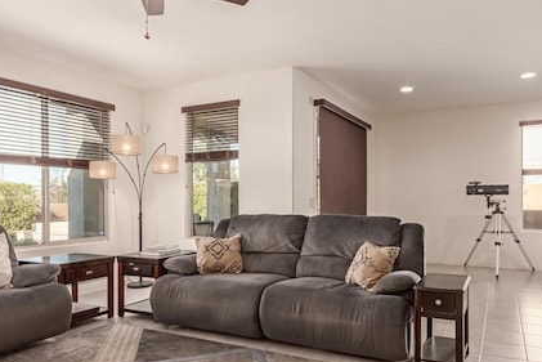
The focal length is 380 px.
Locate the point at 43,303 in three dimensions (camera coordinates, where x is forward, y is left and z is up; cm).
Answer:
(322, 175, -97)

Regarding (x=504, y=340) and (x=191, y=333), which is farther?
(x=191, y=333)

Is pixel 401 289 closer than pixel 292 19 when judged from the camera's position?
Yes

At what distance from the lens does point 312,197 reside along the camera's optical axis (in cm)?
491

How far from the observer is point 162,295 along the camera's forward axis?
137 inches

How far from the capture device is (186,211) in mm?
5459

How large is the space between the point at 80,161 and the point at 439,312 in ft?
15.0

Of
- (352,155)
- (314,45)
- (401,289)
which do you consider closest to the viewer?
(401,289)

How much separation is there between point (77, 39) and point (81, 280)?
2.35 metres

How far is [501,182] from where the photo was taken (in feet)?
19.5

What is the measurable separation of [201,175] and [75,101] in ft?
5.61

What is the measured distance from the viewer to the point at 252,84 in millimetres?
4922

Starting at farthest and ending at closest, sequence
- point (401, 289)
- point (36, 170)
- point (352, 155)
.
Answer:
1. point (352, 155)
2. point (36, 170)
3. point (401, 289)

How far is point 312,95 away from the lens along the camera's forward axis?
16.4ft

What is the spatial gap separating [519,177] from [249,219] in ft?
15.5

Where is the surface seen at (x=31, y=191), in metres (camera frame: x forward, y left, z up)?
(4.75, 2.67, -0.13)

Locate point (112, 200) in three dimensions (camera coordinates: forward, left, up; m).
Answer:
(5.45, 2.07, -0.27)

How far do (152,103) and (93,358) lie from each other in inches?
150

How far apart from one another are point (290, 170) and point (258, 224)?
0.96 m

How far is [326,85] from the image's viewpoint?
17.5 feet

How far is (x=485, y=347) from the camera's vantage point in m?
2.73

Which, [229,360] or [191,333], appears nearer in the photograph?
[229,360]

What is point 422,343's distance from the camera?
2719 mm
